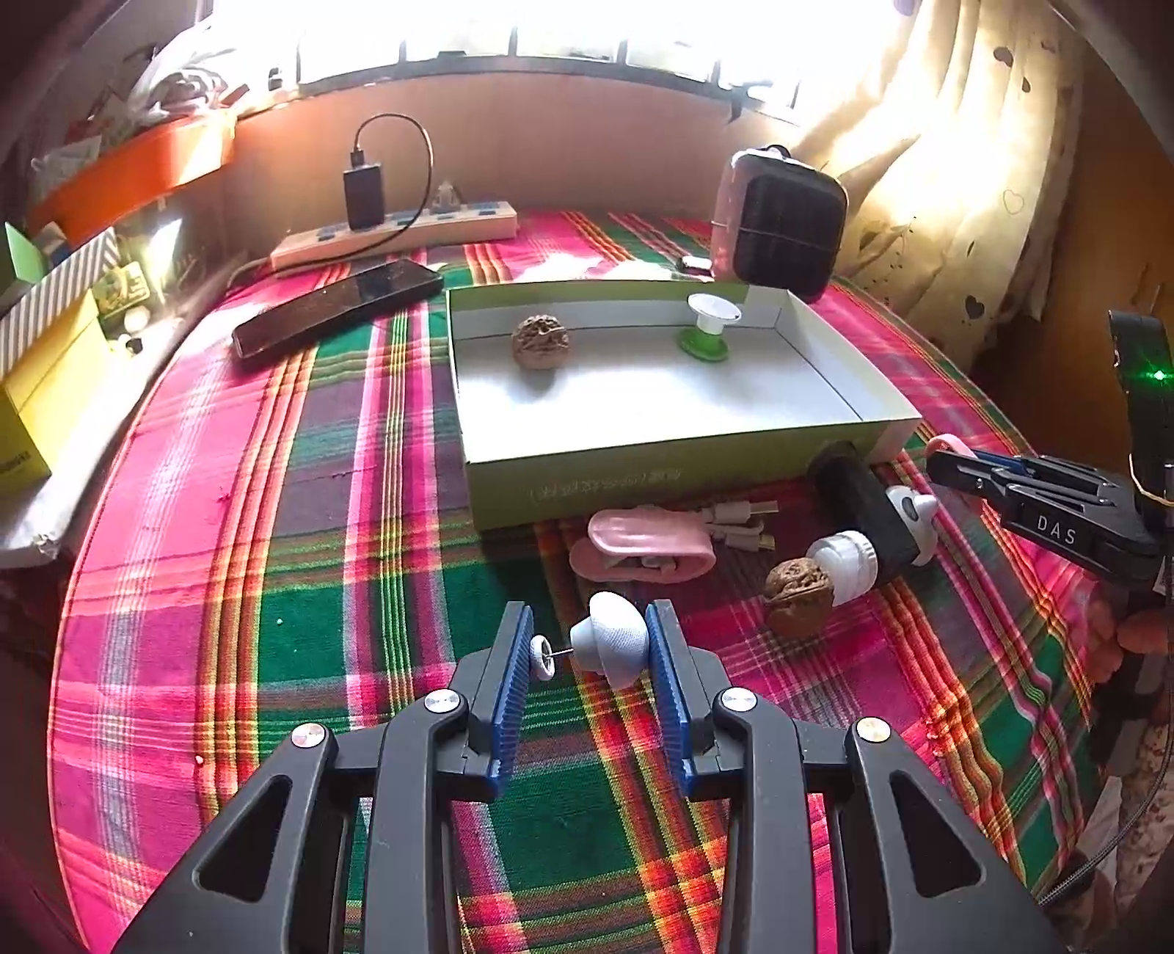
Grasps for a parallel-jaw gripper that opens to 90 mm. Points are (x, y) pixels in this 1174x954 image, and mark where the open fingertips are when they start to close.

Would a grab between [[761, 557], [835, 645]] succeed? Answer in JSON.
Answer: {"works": true}

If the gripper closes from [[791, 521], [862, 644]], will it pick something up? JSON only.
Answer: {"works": true}

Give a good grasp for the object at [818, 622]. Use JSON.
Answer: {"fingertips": [[781, 547], [842, 635]]}

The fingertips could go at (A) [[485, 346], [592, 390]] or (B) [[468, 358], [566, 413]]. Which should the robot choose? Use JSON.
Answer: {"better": "A", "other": "misses"}

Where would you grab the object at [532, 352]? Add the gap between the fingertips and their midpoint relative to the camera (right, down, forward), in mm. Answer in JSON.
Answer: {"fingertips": [[494, 368], [583, 354]], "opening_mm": 51, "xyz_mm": [-25, -74, 235]}

